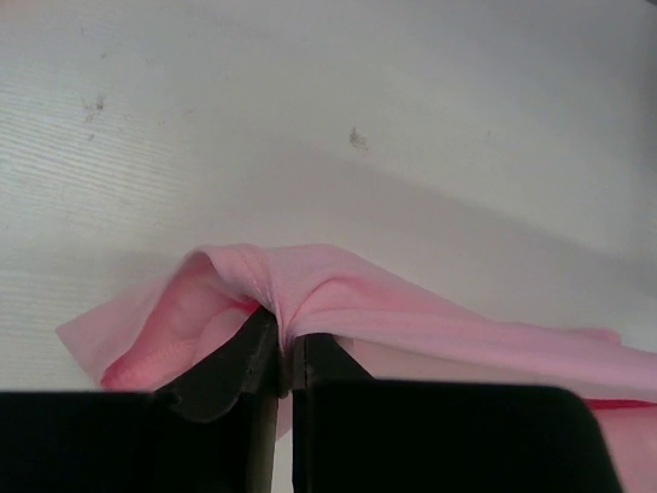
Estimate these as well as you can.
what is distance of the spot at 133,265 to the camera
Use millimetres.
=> Approximately 307 mm.
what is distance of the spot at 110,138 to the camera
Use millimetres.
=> Approximately 307 mm.
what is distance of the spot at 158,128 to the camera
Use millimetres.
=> Approximately 321 mm.
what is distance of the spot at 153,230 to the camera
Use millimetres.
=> Approximately 314 mm.
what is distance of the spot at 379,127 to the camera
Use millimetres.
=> Approximately 397 mm.
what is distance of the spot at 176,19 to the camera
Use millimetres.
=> Approximately 331 mm.
